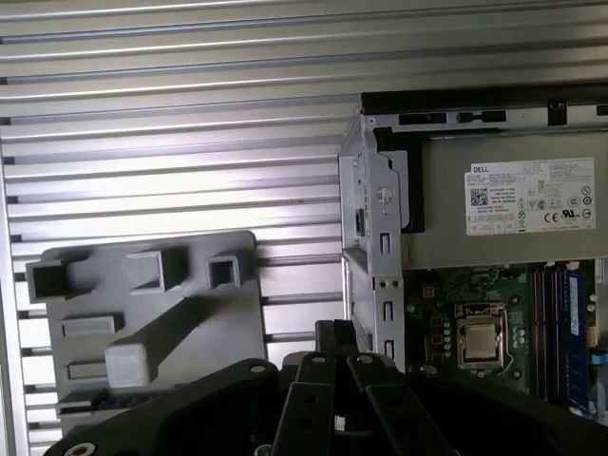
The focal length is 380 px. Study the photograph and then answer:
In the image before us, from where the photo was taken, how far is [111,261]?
37.6cm

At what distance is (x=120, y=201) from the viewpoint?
37.9 cm

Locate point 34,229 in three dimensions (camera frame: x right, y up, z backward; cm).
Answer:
(-27.8, 0.3, -38.3)

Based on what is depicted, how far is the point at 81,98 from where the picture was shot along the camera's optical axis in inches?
14.72

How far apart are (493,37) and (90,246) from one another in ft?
1.474

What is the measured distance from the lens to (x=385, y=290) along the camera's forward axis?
8.22 inches

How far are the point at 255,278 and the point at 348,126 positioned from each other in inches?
6.94

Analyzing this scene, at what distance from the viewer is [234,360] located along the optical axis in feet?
1.243

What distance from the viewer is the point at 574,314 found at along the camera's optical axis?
347 mm

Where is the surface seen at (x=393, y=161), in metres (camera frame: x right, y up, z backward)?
(0.049, 0.039, -0.207)

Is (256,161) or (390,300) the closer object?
(390,300)

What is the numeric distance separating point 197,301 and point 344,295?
0.484 feet

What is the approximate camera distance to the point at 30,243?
0.384m

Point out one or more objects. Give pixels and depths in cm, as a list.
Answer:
- grey holder tray (237, 313): 37.7 cm

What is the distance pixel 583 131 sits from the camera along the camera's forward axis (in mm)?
220

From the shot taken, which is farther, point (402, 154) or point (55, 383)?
point (55, 383)

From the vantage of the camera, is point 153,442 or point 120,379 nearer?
point 153,442

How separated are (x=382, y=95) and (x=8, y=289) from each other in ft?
1.368
